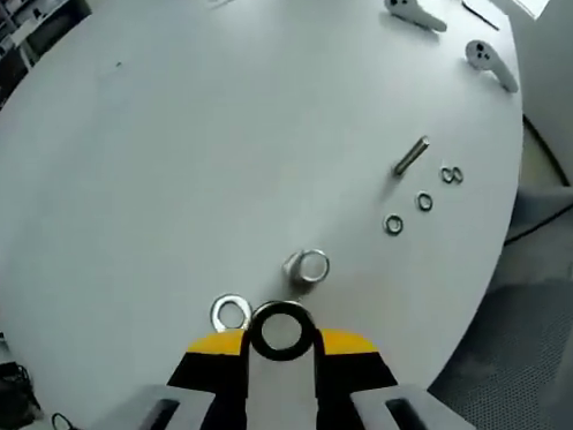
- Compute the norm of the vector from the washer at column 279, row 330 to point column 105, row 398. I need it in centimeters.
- The distance is about 22.1 cm.
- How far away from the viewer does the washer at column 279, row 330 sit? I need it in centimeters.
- Roughly 18.4 cm from the viewpoint.
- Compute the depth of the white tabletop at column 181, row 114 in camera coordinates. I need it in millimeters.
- Approximately 240 mm.
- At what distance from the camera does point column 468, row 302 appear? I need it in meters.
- I'd estimate 0.188 m.
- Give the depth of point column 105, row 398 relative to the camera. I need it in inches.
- Maybe 6.0 in.
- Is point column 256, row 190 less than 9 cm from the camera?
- No.
